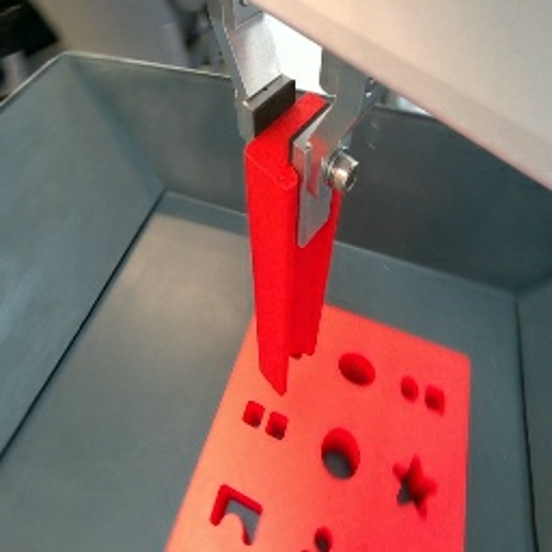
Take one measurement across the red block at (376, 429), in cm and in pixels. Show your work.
Actual size ≈ 24.0 cm
Edges: (212, 429), (466, 429)
Apparent size = 466 − 212 = 254 px
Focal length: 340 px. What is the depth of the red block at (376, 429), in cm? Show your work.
Distance from the camera = focal length × actual size ÷ apparent size = 340 × 24.0 ÷ 254 = 32.1 cm
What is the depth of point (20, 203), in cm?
42.4
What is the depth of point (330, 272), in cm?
47.0
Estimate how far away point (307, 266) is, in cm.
17.1
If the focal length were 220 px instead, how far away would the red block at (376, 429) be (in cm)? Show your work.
Distance from the camera = focal length × actual size ÷ apparent size = 220 × 24.0 ÷ 254 = 20.8 cm
